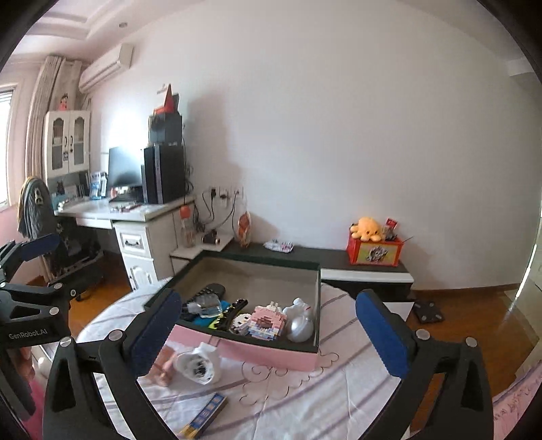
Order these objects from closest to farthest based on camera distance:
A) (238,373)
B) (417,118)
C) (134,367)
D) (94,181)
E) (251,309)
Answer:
(134,367) → (238,373) → (251,309) → (417,118) → (94,181)

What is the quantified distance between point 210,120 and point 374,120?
1088mm

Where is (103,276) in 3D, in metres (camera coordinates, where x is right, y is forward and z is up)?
(-1.590, 1.536, -0.430)

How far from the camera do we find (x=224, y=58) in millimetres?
1082

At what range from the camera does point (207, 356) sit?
220mm

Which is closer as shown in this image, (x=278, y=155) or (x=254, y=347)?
(x=254, y=347)

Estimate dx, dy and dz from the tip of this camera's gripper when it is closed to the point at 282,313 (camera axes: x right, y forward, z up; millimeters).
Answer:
(21, 166, -86)

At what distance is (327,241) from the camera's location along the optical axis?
1368mm

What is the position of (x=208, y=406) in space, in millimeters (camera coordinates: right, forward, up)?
(-68, 173, -204)

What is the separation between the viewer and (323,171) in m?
1.232

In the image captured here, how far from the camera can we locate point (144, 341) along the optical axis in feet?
0.214

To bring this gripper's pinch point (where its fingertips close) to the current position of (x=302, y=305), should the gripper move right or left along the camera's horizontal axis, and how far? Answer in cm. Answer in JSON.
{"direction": "right", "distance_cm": 5.6}

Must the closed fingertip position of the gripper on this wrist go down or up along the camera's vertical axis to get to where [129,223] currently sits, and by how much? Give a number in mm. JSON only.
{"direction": "up", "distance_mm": 86}

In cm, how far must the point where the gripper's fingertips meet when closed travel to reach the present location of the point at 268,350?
16.3

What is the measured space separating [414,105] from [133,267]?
2.125 metres

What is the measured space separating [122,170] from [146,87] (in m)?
0.752

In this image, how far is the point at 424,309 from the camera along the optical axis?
3.876 ft

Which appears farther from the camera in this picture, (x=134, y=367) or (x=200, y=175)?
(x=200, y=175)

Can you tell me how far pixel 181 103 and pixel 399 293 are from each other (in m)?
1.935

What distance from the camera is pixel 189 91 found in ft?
3.946

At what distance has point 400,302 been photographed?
983mm

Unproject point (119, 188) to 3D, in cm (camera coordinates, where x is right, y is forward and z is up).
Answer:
(-133.7, 152.1, 39.6)

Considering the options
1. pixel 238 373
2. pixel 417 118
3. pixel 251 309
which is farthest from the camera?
pixel 417 118

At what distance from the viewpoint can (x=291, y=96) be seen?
43.82 inches

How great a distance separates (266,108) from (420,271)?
1.634 m

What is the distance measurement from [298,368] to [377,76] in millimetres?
1558

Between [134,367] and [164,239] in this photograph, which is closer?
[134,367]
